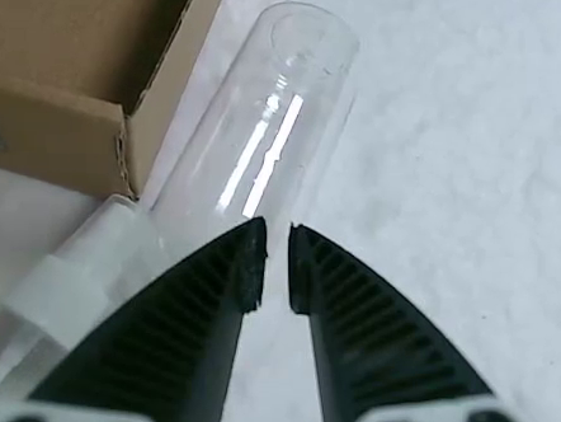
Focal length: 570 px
Q1. Ranking pixel column 55, row 272 and pixel column 392, row 108 by distance from the camera, which comes out farther? Tell me briefly.
A1. That would be pixel column 392, row 108.

Q2. How far away does pixel column 391, row 310 sit from the point where this was shot? Tell me briefly.
A2. 104 millimetres, roughly.

Q3. What's the camera depth reading for pixel column 38, row 10? Tell me briefly.
A3. Somewhere near 203 millimetres.

Q4. Straight-line distance, pixel column 55, row 272 to pixel column 391, row 310? Tell me briefly.
A4. Around 94 millimetres.

Q5. Find the depth of pixel column 536, row 416. Tell me briefly.
A5. Approximately 175 millimetres.

Q6. Between pixel column 392, row 108 and pixel column 476, row 235, what's the distance? Tell me briefly.
A6. Just about 55 millimetres.

